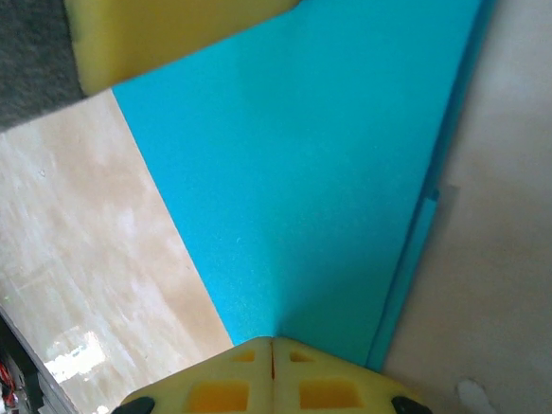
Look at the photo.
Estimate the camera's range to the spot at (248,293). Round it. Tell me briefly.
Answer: 9 centimeters.
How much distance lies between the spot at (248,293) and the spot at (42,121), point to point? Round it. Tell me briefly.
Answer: 12 centimeters
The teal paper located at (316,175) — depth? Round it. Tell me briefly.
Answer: Roughly 7 centimeters.
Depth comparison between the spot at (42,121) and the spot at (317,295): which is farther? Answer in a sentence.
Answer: The spot at (42,121) sits farther back.
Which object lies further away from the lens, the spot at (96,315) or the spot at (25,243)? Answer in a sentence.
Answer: The spot at (25,243) is further.
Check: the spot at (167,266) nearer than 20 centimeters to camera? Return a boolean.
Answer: true
